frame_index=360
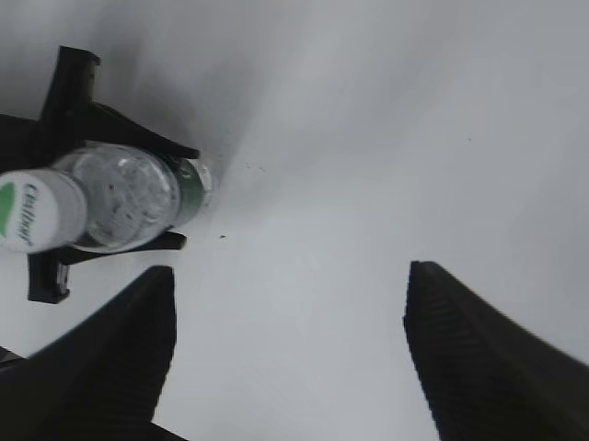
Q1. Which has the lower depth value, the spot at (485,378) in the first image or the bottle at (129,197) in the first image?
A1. spot at (485,378) in the first image

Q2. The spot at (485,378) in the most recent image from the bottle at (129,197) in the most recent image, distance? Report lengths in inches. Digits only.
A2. 7.3

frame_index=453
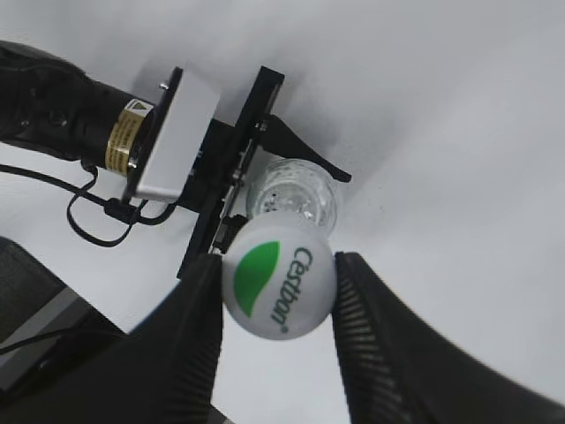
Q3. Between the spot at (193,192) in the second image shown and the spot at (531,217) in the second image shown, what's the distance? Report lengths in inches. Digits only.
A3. 10.4

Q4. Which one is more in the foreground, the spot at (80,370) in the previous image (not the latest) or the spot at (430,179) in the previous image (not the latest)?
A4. spot at (80,370) in the previous image (not the latest)

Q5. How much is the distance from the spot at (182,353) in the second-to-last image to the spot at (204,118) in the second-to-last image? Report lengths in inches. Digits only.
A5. 7.2

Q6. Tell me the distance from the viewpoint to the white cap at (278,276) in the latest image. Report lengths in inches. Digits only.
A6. 4.3

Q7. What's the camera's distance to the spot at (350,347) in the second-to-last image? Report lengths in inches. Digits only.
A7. 13.6

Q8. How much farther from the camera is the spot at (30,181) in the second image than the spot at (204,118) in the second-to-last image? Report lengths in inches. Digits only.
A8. 2.1

